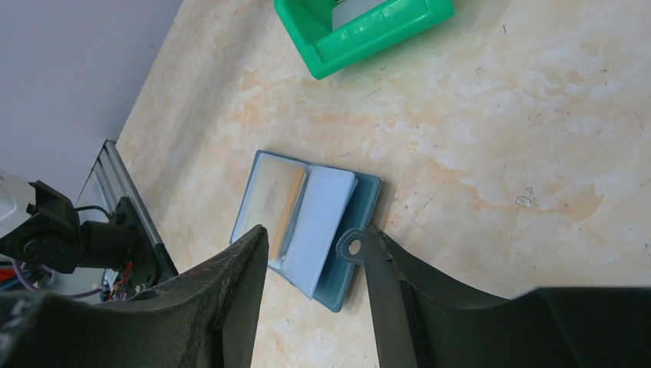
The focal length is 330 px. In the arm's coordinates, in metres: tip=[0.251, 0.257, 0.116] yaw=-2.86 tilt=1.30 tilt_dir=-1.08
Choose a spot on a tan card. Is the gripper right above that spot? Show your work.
Tan card: pixel (288, 208)
Spot straight below the gripper: (410, 259)
Error right in the picture ≈ -0.105 m
Error up in the picture ≈ 0.051 m
Picture right, in the arm's axes = (cos(yaw), sin(yaw)) = (cos(-2.86), sin(-2.86)) = (-0.961, -0.278)
Picture up, in the arm's axes = (-sin(yaw), cos(yaw)) = (0.278, -0.961)
Move = error right × picture right + error up × picture up = -0.105 × (-0.961, -0.278) + 0.051 × (0.278, -0.961) = (0.115, -0.020) m
Target = tip + move = (0.251, 0.257) + (0.115, -0.020) = (0.366, 0.237) m
Length of the move = √(0.115² + (-0.020)²) = 0.117 m
Lined up (within 0.02 m)? 0.117 ≥ 0.02, so no
